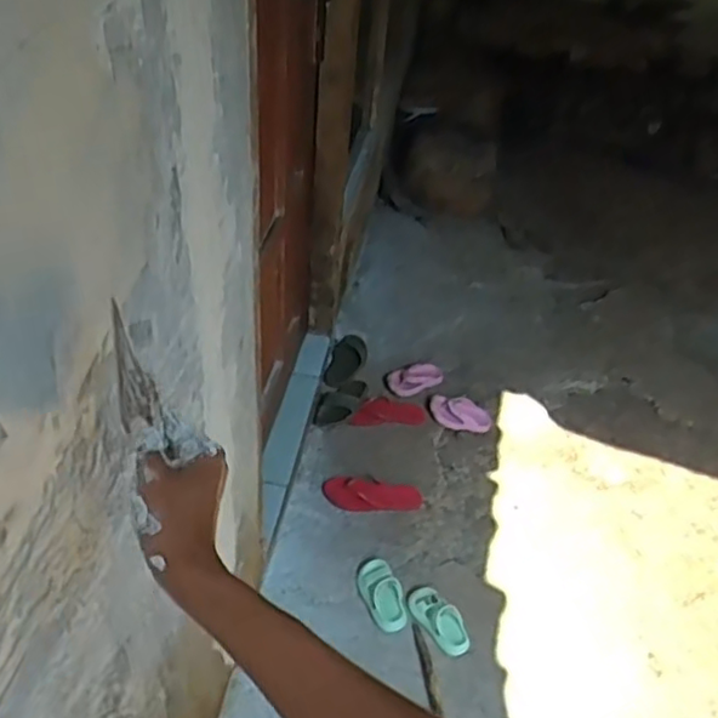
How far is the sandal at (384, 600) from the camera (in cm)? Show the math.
Endpoints: (366, 560), (402, 629)
Actual size ≈ 17.7 cm
Size in the image = √((402 − 366)² + (629 − 560)²) = 78 px
Focal length ≈ 760 px
Distance from the camera = focal length × actual size / size in the image = 760 × 17.7 / 78 = 172.5 cm
